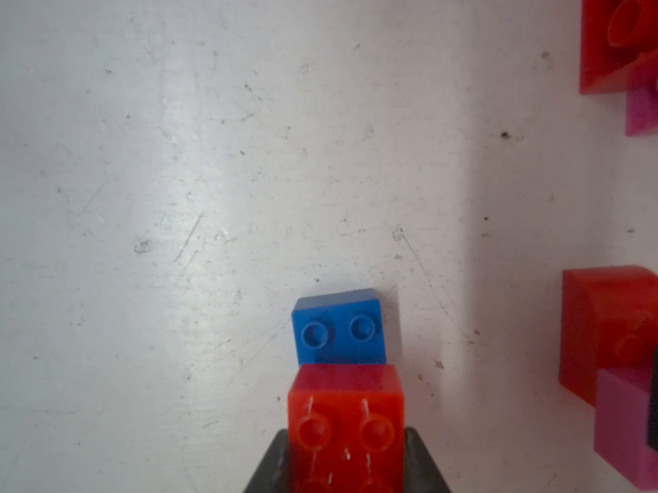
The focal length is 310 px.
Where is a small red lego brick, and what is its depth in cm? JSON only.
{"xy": [346, 477], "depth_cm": 8.4}
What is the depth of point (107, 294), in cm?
12.7
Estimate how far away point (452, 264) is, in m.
0.132
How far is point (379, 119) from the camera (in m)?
0.124
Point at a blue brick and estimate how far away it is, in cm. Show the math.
Location: (338, 329)
Opposite edges: (294, 333), (382, 325)
Size in the image = √((382 − 294)² + (333 − 325)²) = 88 px
True size ≈ 3.1 cm
Distance from the camera = focal length × true size / size in the image = 310 × 3.1 / 88 = 10.9 cm
